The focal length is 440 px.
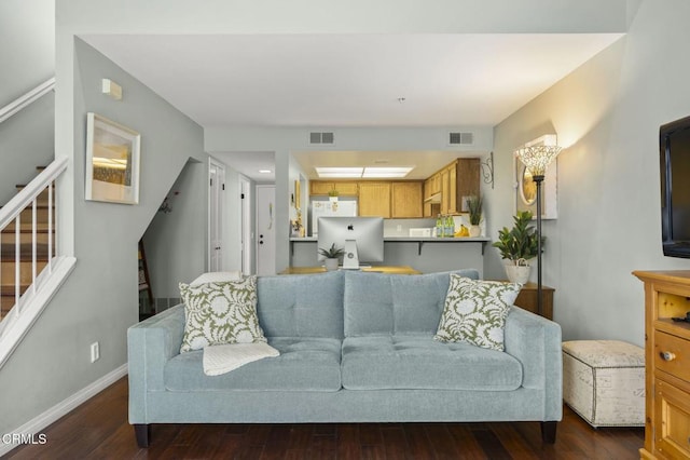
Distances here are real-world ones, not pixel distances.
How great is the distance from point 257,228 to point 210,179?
329 centimetres

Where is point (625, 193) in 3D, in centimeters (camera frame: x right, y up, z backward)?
(186, 24, -293)

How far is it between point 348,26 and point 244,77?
3.79ft

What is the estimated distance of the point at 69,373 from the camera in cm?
288

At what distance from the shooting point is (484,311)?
8.66 ft

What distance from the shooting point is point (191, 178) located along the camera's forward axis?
5699 millimetres

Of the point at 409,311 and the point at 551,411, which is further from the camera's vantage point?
the point at 409,311

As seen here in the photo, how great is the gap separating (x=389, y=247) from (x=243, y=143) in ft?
7.80

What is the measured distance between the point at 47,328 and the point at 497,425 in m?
2.74

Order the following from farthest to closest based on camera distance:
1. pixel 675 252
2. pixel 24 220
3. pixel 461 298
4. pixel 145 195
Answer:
pixel 145 195, pixel 24 220, pixel 461 298, pixel 675 252

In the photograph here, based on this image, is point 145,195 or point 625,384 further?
point 145,195

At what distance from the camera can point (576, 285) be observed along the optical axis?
355cm

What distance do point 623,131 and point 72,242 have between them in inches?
147

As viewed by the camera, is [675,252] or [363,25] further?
[363,25]

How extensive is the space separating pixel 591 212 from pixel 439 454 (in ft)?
7.08

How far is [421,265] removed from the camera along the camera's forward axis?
19.9 feet

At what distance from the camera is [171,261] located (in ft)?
18.6

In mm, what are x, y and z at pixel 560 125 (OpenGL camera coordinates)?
(1861, 900, -3830)

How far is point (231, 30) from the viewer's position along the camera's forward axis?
2945 millimetres

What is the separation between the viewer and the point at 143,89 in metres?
3.94

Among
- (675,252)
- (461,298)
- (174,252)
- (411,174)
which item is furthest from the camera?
(411,174)

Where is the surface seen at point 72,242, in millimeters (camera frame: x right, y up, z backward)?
(-1811, -82, -2945)

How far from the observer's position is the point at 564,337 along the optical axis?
374 centimetres
